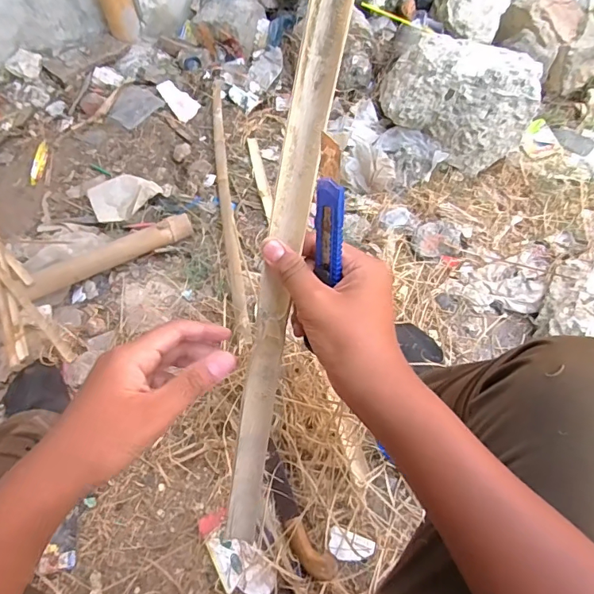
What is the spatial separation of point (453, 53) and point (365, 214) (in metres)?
0.391

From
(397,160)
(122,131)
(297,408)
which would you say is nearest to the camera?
(297,408)

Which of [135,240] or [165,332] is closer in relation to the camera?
[165,332]

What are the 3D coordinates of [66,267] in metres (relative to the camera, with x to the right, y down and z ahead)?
(-0.456, -0.059, 0.876)

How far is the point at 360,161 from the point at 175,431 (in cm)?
69.7

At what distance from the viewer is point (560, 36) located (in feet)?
3.477

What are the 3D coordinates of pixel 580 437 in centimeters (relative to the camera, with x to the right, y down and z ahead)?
(19.5, 9.7, 30.6)

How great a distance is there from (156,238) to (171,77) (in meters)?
0.558

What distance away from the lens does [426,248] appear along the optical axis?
0.938 meters

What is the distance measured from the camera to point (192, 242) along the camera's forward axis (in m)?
0.939

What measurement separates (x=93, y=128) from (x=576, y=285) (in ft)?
3.768

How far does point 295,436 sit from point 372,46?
0.948 metres

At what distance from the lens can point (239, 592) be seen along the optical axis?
2.103 feet

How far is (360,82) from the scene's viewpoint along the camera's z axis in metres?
1.107

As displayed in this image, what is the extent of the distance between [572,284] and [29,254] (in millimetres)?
1084

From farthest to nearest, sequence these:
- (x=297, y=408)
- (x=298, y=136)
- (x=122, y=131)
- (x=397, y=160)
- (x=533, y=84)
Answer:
1. (x=122, y=131)
2. (x=397, y=160)
3. (x=533, y=84)
4. (x=297, y=408)
5. (x=298, y=136)

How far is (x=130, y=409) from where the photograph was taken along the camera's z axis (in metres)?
0.288

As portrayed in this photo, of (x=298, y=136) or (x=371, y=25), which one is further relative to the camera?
(x=371, y=25)

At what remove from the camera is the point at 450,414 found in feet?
0.922

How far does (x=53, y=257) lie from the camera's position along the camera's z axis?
0.931m

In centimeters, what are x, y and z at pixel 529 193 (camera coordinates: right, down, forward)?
(53.4, -23.8, 101.8)

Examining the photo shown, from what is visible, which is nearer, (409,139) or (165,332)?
(165,332)

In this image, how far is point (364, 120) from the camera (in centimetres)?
111.5
